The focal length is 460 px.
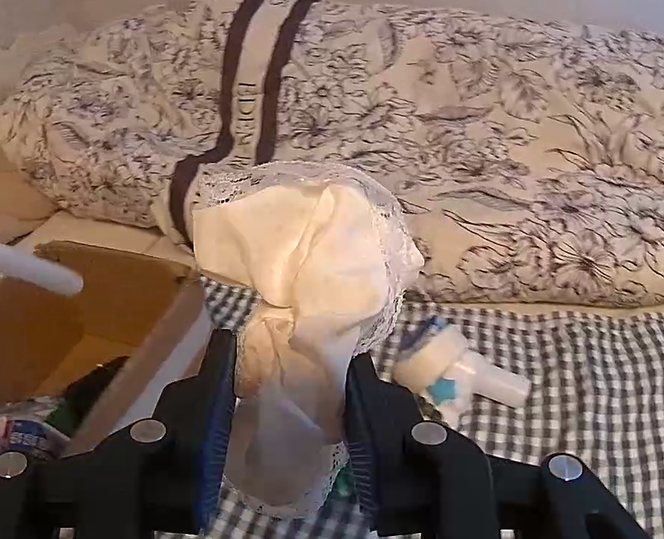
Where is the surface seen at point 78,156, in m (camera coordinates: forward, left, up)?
(0.701, 0.440, 0.192)

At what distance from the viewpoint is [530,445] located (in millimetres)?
383

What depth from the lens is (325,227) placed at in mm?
108

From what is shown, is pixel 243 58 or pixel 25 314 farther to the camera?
pixel 243 58

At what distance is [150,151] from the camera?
0.658 metres

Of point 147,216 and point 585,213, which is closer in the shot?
point 585,213

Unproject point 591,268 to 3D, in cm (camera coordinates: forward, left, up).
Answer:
(48.1, -30.6, -0.5)

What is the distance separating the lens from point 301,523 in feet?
1.136

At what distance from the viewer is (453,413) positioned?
39.4 cm

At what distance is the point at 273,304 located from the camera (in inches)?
4.33

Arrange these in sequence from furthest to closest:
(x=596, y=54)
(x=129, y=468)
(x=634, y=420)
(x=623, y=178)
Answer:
(x=596, y=54) > (x=623, y=178) > (x=634, y=420) > (x=129, y=468)

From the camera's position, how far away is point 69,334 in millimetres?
508

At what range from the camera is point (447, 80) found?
709mm

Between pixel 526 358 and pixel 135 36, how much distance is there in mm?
927

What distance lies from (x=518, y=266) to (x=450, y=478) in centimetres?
48.5

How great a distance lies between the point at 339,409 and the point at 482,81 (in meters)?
0.717

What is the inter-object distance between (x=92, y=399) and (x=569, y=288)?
510mm

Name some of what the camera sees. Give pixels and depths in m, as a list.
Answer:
- checked blanket (623, 433): 0.366 m
